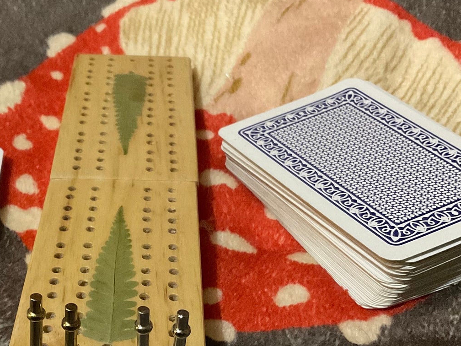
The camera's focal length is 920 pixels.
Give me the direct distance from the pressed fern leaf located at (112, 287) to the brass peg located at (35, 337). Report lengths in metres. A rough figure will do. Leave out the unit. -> 0.04
